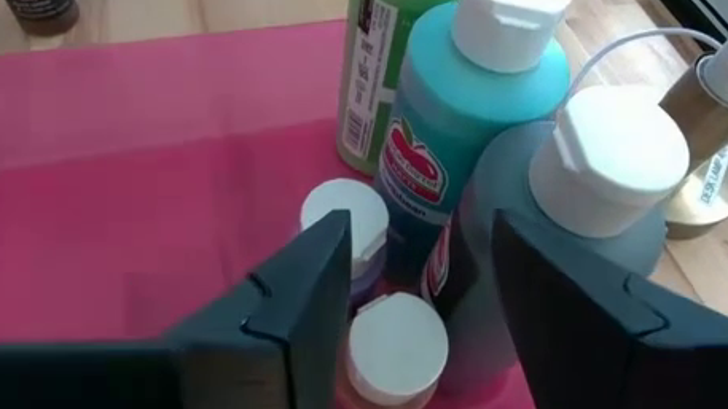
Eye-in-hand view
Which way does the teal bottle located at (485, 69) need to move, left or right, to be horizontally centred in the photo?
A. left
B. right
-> A
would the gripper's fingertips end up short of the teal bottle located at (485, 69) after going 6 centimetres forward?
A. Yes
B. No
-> B
